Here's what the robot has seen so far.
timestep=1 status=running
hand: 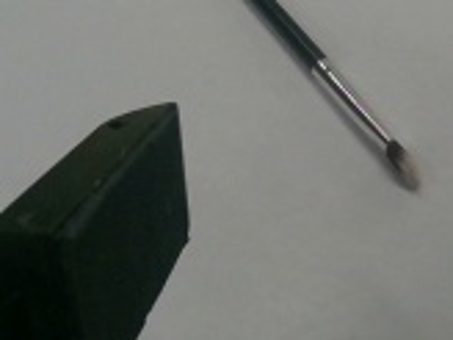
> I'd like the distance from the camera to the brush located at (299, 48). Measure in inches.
8.1
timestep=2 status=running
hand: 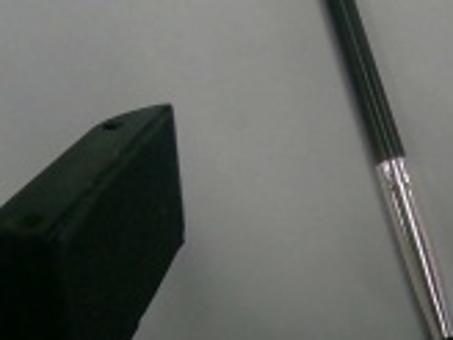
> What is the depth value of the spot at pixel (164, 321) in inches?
5.8
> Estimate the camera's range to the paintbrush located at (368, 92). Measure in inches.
5.6
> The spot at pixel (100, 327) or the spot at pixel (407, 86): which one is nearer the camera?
spot at pixel (100, 327)
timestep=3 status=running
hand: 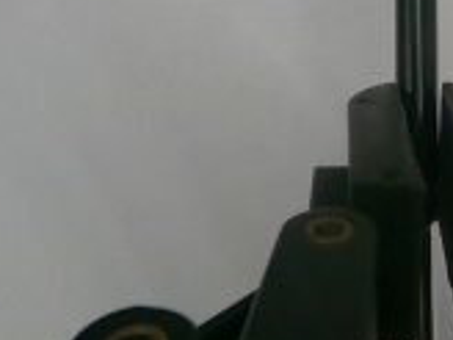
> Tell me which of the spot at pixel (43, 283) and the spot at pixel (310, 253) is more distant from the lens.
spot at pixel (43, 283)
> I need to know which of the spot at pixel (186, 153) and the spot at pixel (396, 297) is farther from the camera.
spot at pixel (186, 153)
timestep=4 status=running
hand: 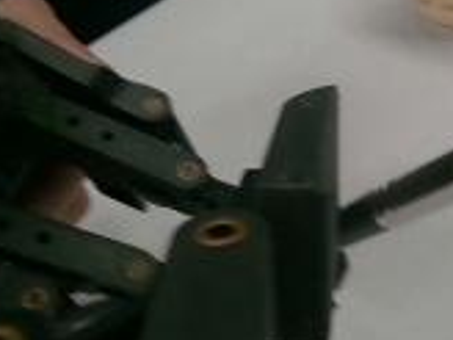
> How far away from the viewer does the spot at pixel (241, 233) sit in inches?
2.8
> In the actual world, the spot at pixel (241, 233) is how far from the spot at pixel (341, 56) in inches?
11.1
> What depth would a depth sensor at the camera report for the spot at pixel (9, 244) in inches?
6.1
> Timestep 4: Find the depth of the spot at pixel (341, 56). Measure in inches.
13.3
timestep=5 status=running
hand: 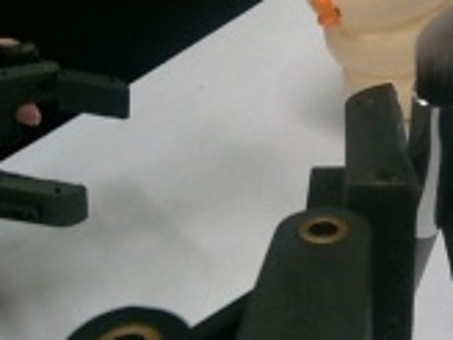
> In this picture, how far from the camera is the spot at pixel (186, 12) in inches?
52.2
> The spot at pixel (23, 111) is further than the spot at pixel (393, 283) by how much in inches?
11.5
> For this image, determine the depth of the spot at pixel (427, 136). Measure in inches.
3.2
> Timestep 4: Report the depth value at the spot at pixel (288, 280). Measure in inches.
3.1
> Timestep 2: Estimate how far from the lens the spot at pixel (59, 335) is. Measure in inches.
2.9
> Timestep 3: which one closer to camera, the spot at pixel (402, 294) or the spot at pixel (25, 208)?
spot at pixel (402, 294)
